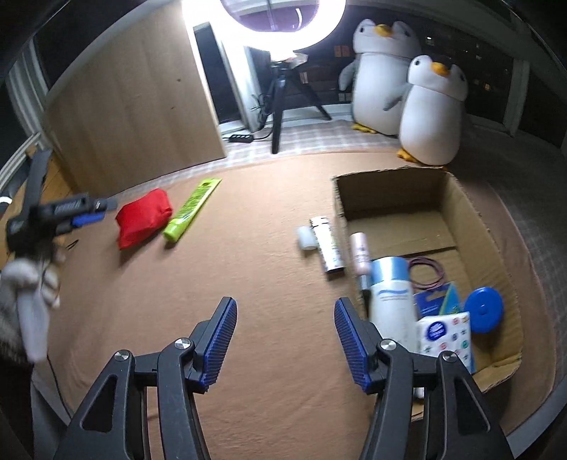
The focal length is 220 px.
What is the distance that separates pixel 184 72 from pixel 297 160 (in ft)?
1.020

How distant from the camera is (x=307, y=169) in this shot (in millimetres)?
370

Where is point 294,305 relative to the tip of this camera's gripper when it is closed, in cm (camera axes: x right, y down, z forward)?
(1.0, 3.2, 11.1)

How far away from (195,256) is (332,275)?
198 mm

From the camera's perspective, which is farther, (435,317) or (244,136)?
(244,136)

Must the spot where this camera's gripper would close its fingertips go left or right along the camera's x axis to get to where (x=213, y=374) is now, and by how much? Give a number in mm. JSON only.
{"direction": "left", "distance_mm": 29}

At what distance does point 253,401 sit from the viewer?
0.185m

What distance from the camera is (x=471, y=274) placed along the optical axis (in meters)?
0.196

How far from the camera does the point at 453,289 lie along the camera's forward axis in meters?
0.187

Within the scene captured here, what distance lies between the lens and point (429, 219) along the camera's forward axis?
0.258m

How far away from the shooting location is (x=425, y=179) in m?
0.244

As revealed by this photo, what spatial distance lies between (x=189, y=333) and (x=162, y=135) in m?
0.435

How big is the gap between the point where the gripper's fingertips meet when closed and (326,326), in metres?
0.112

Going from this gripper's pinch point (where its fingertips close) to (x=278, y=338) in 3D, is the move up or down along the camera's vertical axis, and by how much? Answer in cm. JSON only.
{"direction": "down", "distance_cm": 6.4}

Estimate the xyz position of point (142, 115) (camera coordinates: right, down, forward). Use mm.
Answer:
(-328, -302, 361)

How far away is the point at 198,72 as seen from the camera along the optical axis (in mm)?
310

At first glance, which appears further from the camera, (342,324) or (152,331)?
(152,331)

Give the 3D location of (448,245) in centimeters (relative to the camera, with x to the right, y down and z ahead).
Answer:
(21.7, 0.0, 23.1)

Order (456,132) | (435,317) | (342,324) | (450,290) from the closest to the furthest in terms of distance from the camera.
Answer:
(342,324) → (435,317) → (450,290) → (456,132)

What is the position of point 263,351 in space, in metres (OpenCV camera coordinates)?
(-0.022, 0.114, 0.216)

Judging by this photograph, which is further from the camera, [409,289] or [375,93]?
[375,93]

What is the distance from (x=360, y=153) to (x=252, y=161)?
0.215 m

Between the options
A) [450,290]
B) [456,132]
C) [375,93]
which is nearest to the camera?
[450,290]

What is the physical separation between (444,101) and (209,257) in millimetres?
439

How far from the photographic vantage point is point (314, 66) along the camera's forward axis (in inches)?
15.70

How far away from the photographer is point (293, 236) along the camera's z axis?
0.965ft

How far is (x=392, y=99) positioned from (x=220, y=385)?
501 mm
